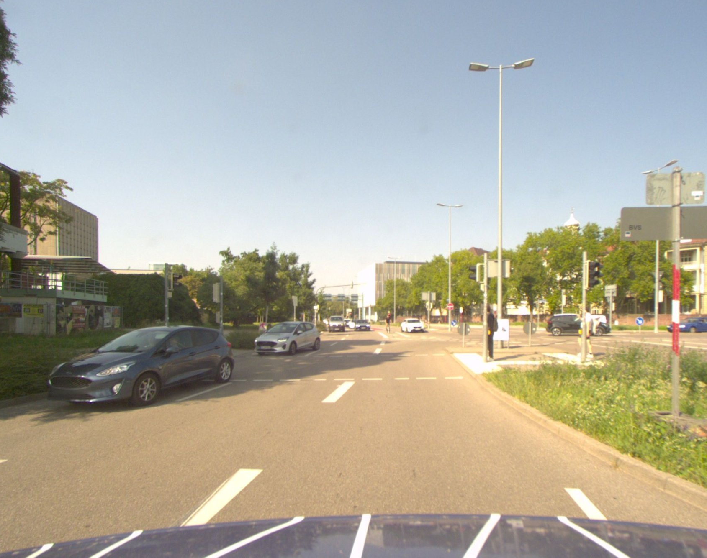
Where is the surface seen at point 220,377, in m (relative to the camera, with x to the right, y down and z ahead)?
(-3.21, 2.43, 9.17)

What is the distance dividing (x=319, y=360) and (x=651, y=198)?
41.0ft

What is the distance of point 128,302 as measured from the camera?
40.9 metres

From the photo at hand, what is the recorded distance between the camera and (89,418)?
668 cm

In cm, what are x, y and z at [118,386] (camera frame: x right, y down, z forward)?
(-401, 186, 650)

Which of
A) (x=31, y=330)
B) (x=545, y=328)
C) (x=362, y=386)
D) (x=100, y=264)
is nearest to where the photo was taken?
(x=362, y=386)

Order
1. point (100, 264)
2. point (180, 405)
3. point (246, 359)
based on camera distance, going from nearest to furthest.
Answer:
1. point (180, 405)
2. point (246, 359)
3. point (100, 264)

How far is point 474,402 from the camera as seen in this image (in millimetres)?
6945

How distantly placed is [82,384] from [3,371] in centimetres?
242

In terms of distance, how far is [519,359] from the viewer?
13.4 metres

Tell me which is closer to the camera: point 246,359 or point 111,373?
point 111,373

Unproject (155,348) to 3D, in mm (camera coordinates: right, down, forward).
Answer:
(-4481, 1618, 8720)

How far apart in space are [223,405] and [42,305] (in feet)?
59.3

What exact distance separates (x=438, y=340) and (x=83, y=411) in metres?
21.2

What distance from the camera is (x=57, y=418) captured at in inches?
268

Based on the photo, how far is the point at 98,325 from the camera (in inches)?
934

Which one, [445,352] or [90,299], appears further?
[90,299]

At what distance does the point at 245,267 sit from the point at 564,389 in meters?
40.9

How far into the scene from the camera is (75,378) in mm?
6510

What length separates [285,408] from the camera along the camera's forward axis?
7092 mm

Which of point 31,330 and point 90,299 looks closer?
point 31,330

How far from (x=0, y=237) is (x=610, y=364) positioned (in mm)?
19195

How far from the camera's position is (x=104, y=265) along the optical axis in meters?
64.0
